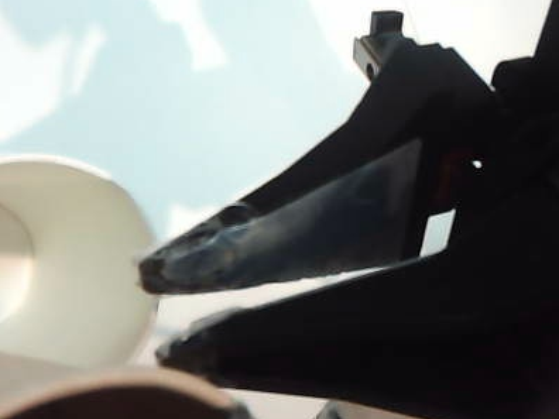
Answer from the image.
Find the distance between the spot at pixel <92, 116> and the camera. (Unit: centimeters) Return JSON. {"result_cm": 30.1}
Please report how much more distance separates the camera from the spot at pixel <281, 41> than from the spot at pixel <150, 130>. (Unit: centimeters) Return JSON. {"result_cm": 4.9}
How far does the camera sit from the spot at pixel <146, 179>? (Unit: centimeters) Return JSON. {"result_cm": 31.5}
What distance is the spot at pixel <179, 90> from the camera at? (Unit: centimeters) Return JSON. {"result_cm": 32.7}
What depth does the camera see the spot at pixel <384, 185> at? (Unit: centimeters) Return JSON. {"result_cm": 15.3}
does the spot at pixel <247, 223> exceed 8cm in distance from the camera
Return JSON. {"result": true}
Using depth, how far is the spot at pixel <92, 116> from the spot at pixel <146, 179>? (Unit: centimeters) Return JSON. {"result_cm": 3.8}
